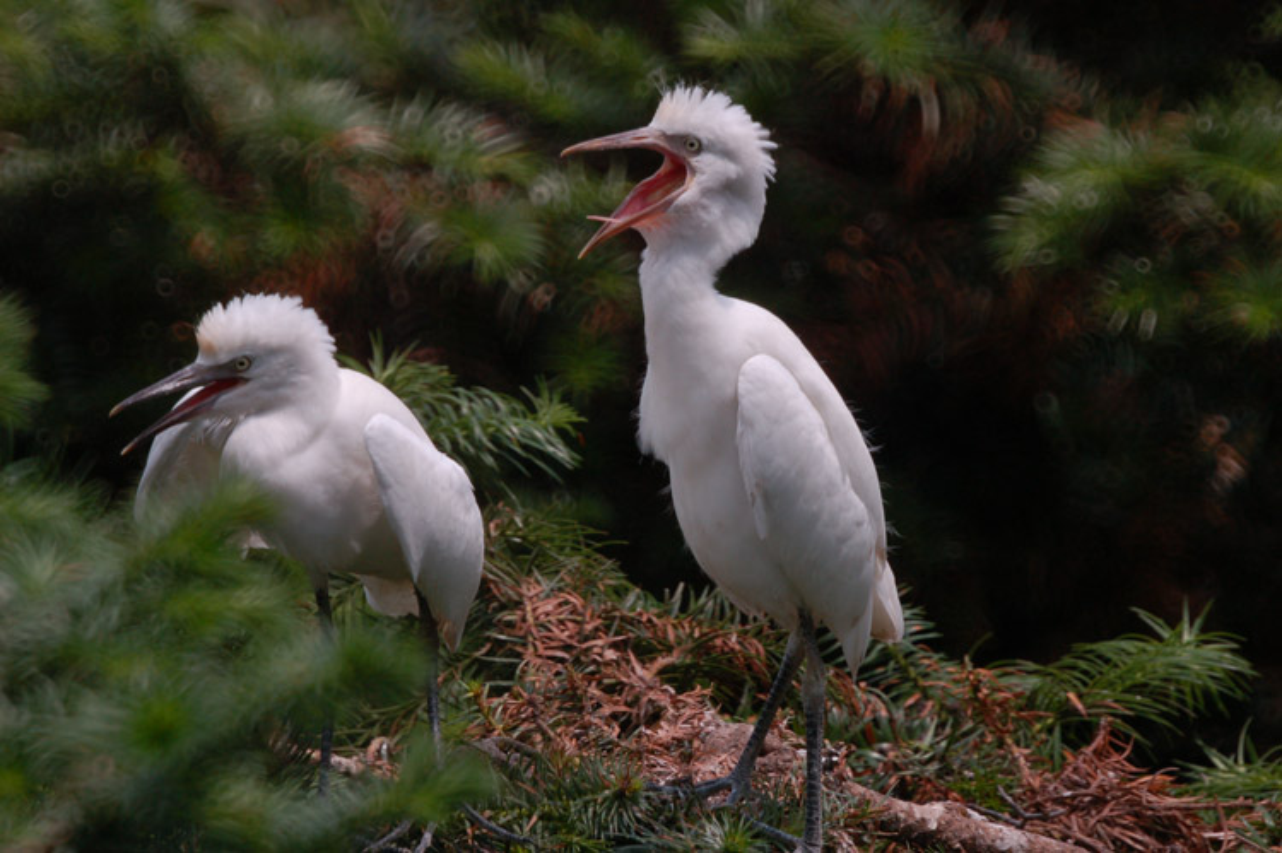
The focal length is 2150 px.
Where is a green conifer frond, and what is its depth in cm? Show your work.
Location: (1139, 679)
Endpoints: (1012, 682), (1248, 662)
Size in pixels = sqrt((1248 - 1012)**2 + (682 - 662)**2) = 237 px
Actual size ~ 11.0 cm
Distance = focal length * actual size / size in pixels = 2150 * 11.0 / 237 = 99.8 cm
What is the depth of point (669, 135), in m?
0.856
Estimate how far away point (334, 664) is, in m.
0.522
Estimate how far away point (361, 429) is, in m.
0.878
